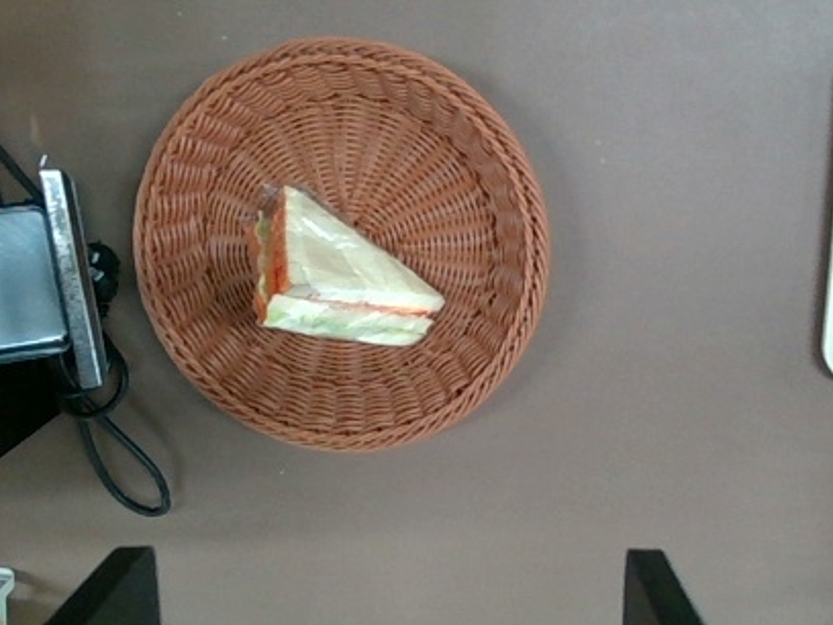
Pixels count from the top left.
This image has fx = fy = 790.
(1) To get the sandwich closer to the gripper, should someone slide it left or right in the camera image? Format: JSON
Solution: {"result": "right"}
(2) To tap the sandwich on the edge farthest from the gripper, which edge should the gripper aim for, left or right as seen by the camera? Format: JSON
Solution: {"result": "left"}
